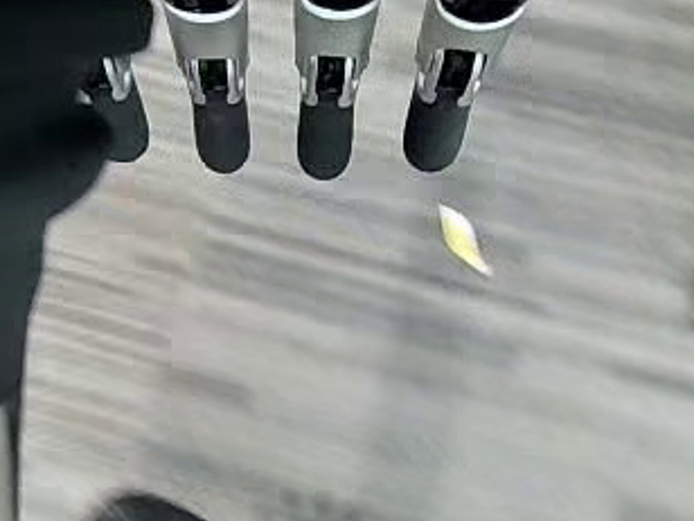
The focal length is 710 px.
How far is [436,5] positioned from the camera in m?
0.147

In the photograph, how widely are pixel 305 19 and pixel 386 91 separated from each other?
0.583 m

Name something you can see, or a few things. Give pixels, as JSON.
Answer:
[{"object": "small yellowish scrap", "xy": [463, 237]}]

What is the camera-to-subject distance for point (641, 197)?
722 mm

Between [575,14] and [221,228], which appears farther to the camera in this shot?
[575,14]

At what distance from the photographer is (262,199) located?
68.5 cm

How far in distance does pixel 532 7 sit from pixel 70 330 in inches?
22.40

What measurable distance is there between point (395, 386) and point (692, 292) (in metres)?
0.296

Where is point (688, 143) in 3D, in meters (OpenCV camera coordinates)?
(0.334, -0.114, 0.745)

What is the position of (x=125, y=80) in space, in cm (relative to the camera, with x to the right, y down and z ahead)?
(-4.5, -3.6, 14.1)

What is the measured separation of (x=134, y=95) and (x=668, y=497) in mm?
626

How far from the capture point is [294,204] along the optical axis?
2.253 ft

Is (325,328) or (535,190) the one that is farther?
(535,190)

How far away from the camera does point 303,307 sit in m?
0.654

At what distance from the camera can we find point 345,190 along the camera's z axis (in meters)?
0.696

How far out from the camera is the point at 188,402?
2.017 ft

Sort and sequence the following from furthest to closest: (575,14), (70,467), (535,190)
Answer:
(575,14) → (535,190) → (70,467)

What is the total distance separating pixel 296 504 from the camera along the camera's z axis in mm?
597
